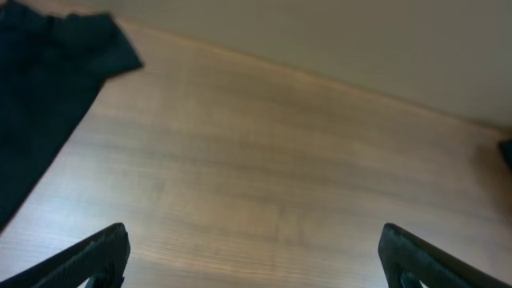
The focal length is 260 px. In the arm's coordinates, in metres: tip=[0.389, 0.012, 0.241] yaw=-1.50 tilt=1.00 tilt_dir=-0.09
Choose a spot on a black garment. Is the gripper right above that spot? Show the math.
Black garment: at (65, 53)
Spot straight below the gripper: (204, 275)
Gap right in the image ≈ -0.232 m
Gap up in the image ≈ 0.284 m
Image right, in the arm's axes = (cos(yaw), sin(yaw)) = (cos(-1.50), sin(-1.50)) = (0.071, -0.997)
Image up, in the arm's axes = (-sin(yaw), cos(yaw)) = (0.997, 0.071)
Move = gap right × image right + gap up × image up = -0.232 × (0.071, -0.997) + 0.284 × (0.997, 0.071) = (0.267, 0.251) m
Target = tip + move = (0.389, 0.012) + (0.267, 0.251) = (0.656, 0.263) m
Distance to move = √(0.267² + 0.251²) = 0.366 m
Lined up (within 0.02 m)? 0.366 ≥ 0.02, so no
